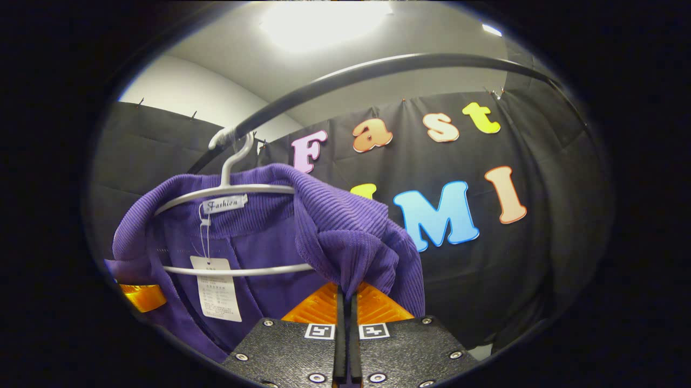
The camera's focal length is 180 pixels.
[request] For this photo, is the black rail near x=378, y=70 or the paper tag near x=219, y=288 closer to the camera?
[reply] the black rail
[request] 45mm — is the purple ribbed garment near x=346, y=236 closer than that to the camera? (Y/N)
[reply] N
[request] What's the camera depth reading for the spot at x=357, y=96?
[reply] roughly 2076mm
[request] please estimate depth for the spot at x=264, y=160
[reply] roughly 1125mm
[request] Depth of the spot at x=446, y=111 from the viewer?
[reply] roughly 725mm
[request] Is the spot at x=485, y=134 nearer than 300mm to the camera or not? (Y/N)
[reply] N
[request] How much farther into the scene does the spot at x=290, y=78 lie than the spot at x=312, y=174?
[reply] roughly 702mm
